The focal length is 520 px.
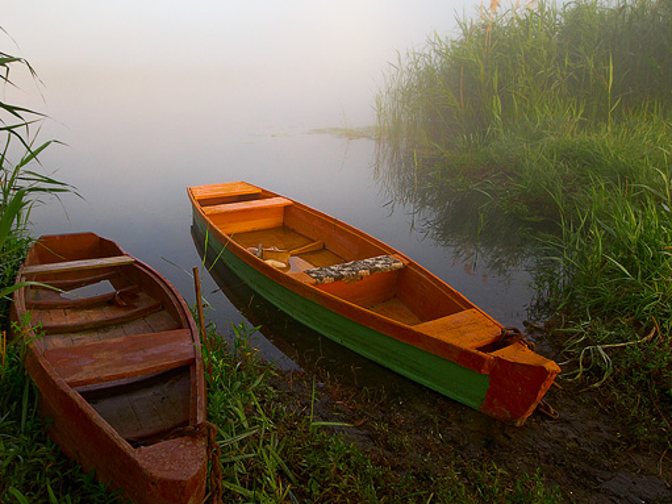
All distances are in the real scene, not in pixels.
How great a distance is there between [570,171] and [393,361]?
457 cm

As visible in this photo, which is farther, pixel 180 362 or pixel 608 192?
pixel 608 192

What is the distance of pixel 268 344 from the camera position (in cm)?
493

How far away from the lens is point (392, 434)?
11.6 ft

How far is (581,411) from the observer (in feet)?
12.6

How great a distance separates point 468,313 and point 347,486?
1775 mm

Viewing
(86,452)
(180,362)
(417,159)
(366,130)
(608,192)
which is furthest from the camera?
(366,130)

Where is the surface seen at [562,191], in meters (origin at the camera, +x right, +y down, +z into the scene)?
(3.11, -0.84, 7.30)

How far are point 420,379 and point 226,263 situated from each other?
3.08 m

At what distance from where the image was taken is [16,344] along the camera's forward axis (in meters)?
3.32

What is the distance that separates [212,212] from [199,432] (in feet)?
14.7

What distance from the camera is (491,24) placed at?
10.1 metres

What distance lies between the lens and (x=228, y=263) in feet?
20.4

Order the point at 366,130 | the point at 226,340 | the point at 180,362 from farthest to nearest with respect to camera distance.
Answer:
the point at 366,130
the point at 226,340
the point at 180,362

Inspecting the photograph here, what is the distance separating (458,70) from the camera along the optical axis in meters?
11.0

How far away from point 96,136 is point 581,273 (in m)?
15.0

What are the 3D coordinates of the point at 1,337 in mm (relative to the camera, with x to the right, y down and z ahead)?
(-2103, 537, 3205)

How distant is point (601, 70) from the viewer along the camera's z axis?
9133 mm

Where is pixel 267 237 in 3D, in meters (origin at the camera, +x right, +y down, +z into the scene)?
(-0.93, -0.20, 7.00)

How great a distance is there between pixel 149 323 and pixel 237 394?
1.00m

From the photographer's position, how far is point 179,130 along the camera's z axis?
17.5 metres

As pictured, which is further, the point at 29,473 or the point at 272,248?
the point at 272,248

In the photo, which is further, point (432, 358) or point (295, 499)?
point (432, 358)
